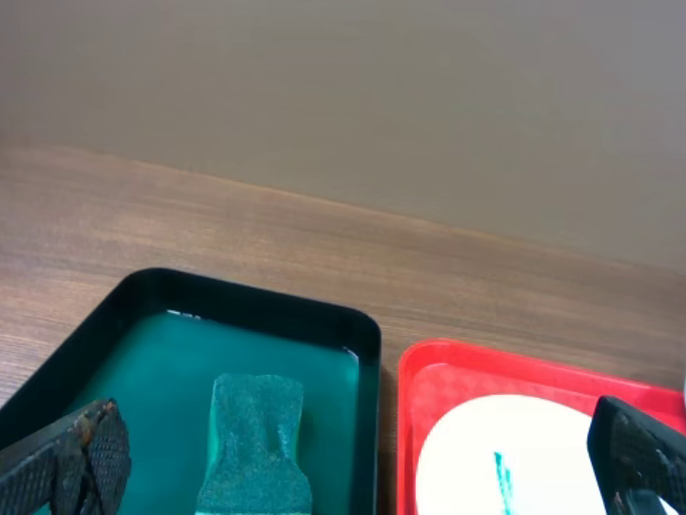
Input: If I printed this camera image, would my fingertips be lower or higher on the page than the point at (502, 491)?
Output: In the camera image, the fingertips appear higher than the point at (502, 491).
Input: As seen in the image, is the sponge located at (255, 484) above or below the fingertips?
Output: In the image, the sponge located at (255, 484) is below the fingertips.
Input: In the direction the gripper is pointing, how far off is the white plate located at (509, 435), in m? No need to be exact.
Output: 0.16 m ahead.
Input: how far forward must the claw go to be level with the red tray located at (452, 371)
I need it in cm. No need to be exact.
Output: 23 cm forward.
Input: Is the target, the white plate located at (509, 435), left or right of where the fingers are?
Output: Right for the white plate located at (509, 435).
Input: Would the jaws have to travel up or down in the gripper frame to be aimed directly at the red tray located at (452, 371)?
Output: The gripper should go down.
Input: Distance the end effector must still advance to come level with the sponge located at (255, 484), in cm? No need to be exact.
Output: 8 cm in the pointing direction.
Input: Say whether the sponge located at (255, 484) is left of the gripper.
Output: Yes.
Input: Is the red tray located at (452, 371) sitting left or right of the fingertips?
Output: Confirmed: right.
